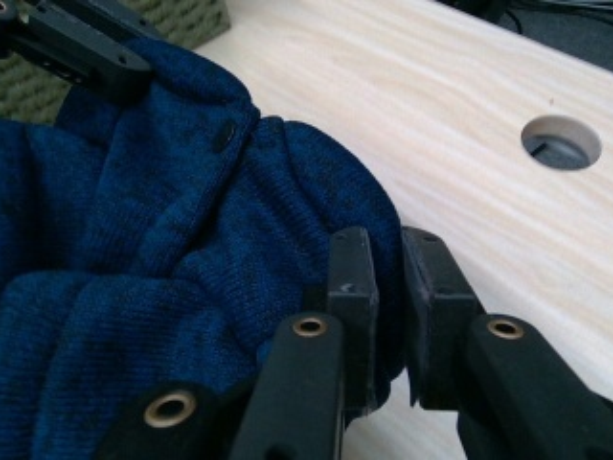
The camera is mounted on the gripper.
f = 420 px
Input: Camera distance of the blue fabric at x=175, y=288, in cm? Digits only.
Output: 10.8
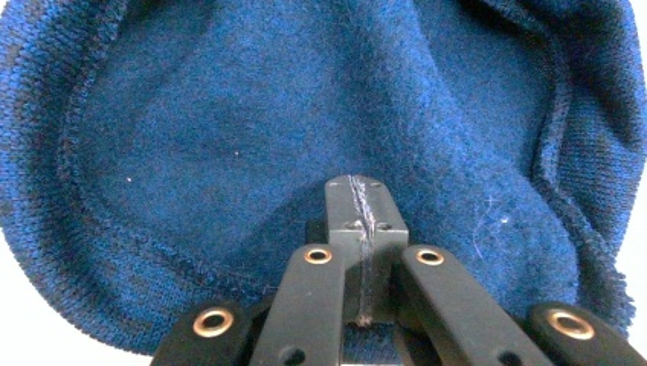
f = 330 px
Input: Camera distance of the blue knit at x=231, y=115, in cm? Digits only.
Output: 10.9
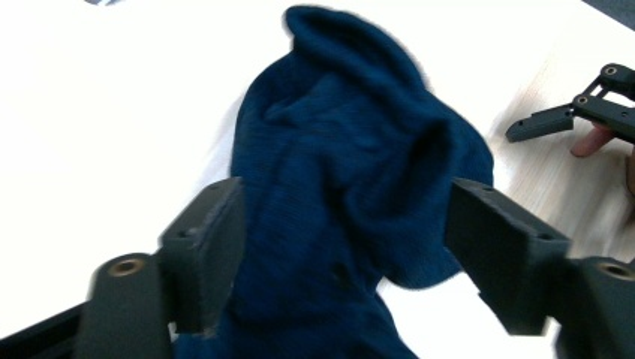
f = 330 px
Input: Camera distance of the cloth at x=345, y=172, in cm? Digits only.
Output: 21.5
